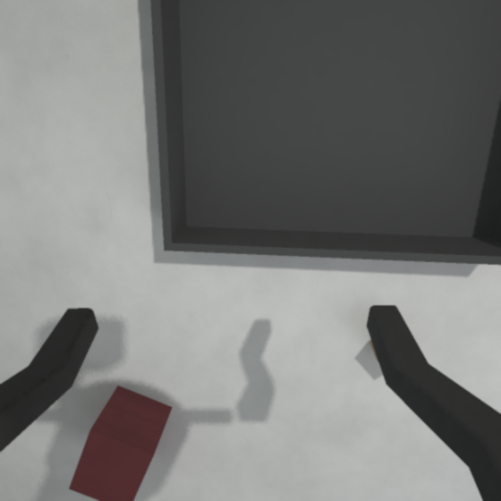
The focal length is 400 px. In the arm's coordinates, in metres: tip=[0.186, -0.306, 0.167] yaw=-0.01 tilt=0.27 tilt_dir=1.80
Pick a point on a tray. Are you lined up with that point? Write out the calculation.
Tray: at (330, 128)
Going straight down, the gripper lands at: (248, 252)
Offset right in the picture ≈ 0.046 m
Offset up in the picture ≈ 0.064 m
Picture right, in the arm's axes = (cos(yaw), sin(yaw)) = (cos(-0.01), sin(-0.01)) = (1.000, -0.010)
Picture up, in the arm's axes = (-sin(yaw), cos(yaw)) = (0.010, 1.000)
Move = offset right × picture right + offset up × picture up = 0.046 × (1.000, -0.010) + 0.064 × (0.010, 1.000) = (0.047, 0.064) m
New position = tip + move = (0.186, -0.306) + (0.047, 0.064) = (0.233, -0.242) m
Distance to move = √(0.047² + 0.064²) = 0.079 m
Lined up (within 0.02 m)? 0.079 ≥ 0.02, so no
